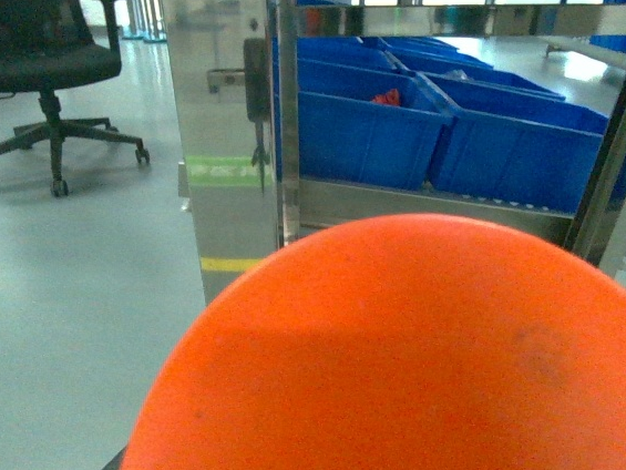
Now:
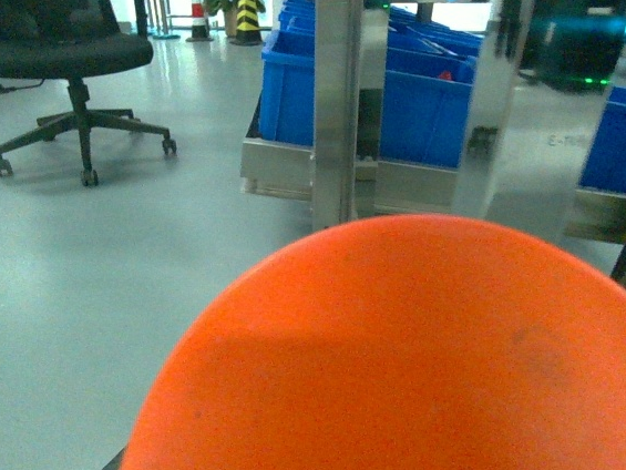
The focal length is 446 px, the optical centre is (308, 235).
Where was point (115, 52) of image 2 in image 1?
[83, 66]
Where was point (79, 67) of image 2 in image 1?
[47, 80]
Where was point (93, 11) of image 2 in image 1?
[65, 23]
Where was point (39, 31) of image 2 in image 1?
[12, 43]
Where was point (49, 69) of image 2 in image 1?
[18, 83]
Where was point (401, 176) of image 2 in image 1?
[337, 195]
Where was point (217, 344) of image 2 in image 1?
on the gripper
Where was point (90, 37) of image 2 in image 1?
[62, 48]
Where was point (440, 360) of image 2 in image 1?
on the gripper
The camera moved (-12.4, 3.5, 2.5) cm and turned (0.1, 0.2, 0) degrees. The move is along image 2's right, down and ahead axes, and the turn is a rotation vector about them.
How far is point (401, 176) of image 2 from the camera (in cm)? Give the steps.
Match in image 1: (337, 195)
Lens distortion: small
Corrected for the turn = (337, 195) rotated by (-0.1, -0.2, 0) degrees = (335, 196)
Shift in x = 335 - 401 = -66 px
Pixels from centre = 335 - 308 = 27 px
Depth = (focal length * move right - pixels from centre * move ahead) / shift = (446 * (-12.4) - 27 * 2.5) / (-66) = (-5530.4 - 67.5) / (-66) = -5597.9 / (-66) = 84.8 cm
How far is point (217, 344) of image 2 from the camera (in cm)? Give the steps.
Match in image 1: it moves with the camera, so can't triangulate
Estimated depth: about 7.1 cm
